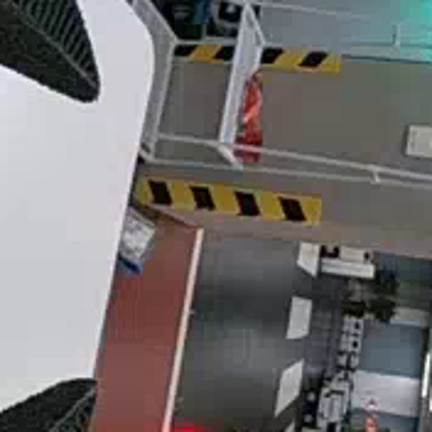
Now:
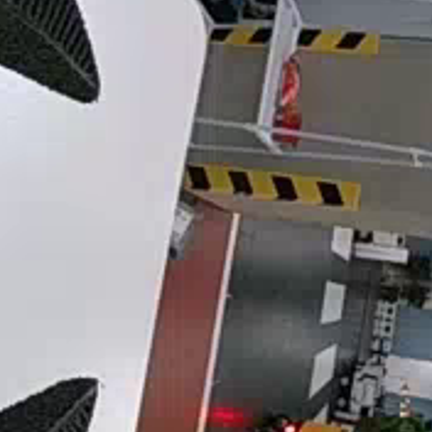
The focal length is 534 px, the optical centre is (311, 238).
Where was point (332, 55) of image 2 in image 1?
[295, 73]
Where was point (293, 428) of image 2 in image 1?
out of view
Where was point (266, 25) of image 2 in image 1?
[229, 43]
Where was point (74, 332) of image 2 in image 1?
[7, 351]
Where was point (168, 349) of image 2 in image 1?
[127, 367]
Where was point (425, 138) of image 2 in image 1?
[385, 156]
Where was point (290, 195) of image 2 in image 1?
[252, 210]
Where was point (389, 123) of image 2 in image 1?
[350, 141]
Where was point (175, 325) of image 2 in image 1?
[135, 342]
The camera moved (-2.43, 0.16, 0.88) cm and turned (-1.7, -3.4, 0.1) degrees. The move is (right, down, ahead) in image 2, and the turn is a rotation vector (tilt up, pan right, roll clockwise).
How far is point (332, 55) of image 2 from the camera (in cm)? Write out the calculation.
In image 1: (295, 73)
Lens distortion: small
With the camera's turn undone = (295, 73) rotated by (1.7, 3.4, -0.1) degrees = (326, 55)
Disparity in x = 326 − 332 = -6 px, too small to triangulate
Estimated depth ≈ 217.5 cm
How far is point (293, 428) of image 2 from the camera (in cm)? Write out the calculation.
In image 1: out of view, so can't triangulate
Estimated depth ≈ 423.3 cm
